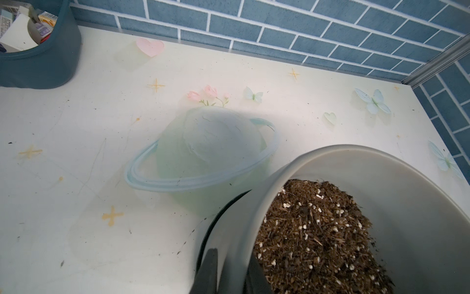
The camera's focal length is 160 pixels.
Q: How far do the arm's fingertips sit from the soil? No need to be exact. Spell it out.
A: Eleven centimetres
